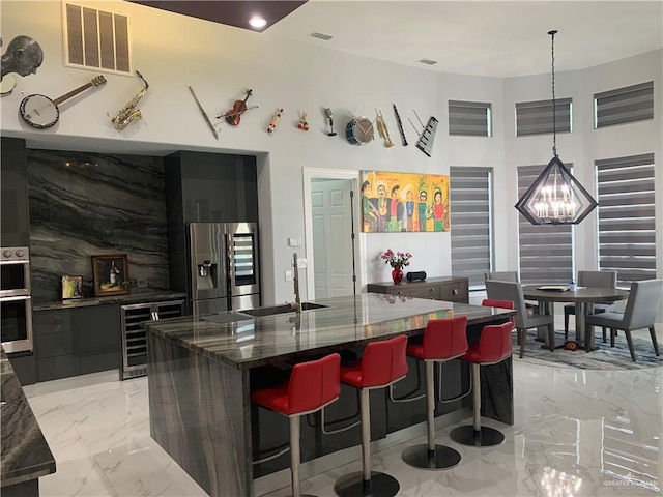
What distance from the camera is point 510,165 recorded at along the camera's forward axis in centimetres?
832

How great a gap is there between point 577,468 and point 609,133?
597 cm

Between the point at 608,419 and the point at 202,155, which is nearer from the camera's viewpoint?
the point at 608,419

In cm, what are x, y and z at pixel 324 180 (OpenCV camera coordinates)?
(-9, -94, 722)

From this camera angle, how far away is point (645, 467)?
324cm

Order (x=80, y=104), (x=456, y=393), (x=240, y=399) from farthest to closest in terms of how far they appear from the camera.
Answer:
(x=80, y=104) → (x=456, y=393) → (x=240, y=399)

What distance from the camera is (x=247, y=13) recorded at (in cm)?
414

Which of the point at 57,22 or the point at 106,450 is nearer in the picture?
the point at 106,450

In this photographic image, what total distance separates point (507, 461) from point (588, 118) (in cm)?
627

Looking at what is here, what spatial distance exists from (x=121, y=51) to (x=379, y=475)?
4430 millimetres

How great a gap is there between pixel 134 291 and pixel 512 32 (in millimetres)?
5485

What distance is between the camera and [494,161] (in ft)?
27.2

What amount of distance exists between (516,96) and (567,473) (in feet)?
21.2

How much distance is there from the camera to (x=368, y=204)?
276 inches

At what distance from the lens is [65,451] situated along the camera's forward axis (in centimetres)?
372

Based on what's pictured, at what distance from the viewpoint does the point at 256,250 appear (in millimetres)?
6270

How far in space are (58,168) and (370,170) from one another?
375 cm

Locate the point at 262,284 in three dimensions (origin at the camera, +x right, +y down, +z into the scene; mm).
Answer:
(-835, 433, 6320)

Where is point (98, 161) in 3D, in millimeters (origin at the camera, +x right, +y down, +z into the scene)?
(-2634, -992, 5910)

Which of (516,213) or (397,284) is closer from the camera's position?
(397,284)

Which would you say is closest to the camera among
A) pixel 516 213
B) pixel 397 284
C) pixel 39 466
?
pixel 39 466

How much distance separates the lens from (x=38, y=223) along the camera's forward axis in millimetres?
5566

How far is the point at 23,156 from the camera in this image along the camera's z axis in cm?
487
